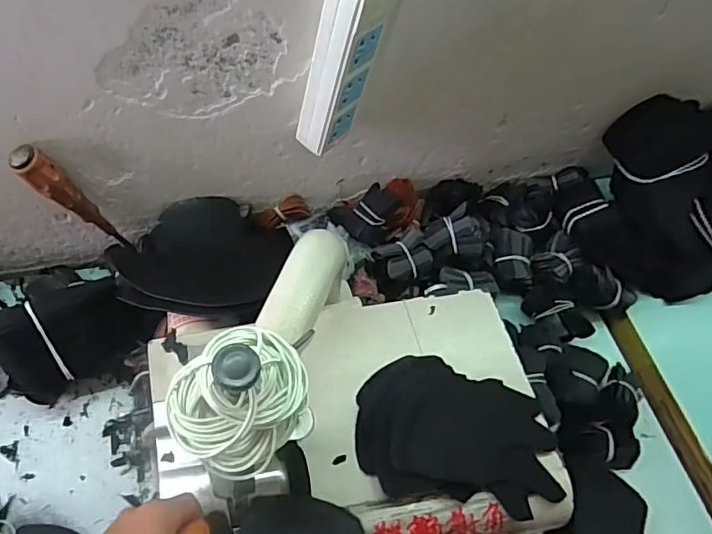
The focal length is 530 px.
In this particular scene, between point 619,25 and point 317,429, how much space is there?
0.494 metres

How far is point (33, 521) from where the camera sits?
478 millimetres

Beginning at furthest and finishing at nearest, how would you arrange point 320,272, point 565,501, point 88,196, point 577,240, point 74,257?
point 577,240 → point 74,257 → point 88,196 → point 565,501 → point 320,272

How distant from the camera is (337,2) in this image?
0.398 m

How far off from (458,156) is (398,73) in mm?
186

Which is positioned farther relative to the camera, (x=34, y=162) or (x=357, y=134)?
(x=357, y=134)

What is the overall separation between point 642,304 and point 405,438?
1.565 ft

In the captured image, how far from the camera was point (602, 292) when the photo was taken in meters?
0.712

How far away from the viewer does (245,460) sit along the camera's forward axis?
25.5 cm

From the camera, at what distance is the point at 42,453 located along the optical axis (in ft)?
1.691

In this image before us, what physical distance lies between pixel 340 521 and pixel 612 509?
31.9 centimetres

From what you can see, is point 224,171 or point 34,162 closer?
point 34,162

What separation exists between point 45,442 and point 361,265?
1.371 ft

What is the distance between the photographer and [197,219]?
0.595 meters

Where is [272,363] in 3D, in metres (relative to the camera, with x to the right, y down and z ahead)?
(-0.043, 0.049, 0.261)

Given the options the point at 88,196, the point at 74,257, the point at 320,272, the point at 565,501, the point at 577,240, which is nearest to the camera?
the point at 320,272

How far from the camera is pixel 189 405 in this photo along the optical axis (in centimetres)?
25.5

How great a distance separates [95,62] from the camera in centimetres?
40.6

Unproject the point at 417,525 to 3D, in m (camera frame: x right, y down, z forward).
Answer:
(0.047, 0.210, 0.433)

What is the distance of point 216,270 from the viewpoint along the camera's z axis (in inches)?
23.19

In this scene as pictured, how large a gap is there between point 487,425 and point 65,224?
493 mm

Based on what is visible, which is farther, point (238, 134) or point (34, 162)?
point (238, 134)

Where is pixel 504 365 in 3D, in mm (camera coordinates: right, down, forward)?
(132, 93, 518)
